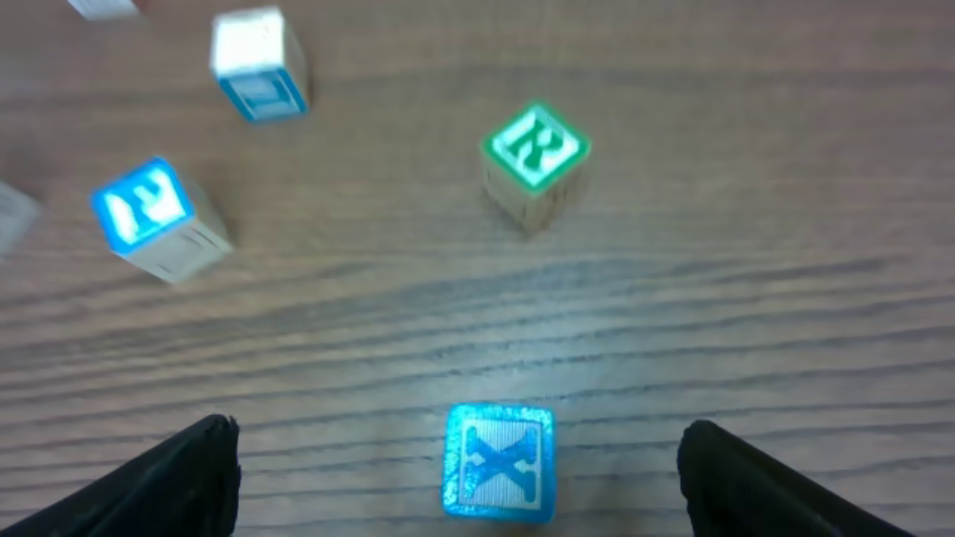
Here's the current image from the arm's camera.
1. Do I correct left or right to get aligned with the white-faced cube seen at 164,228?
Left.
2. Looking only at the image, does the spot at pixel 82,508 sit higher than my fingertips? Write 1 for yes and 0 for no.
0.
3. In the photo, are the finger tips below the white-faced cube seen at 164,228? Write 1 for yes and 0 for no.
1.
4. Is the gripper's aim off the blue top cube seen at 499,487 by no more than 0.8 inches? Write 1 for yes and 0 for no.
0
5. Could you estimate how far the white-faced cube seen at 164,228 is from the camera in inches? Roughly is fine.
Approximately 7 inches.
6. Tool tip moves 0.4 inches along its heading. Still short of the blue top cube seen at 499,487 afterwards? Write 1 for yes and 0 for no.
1
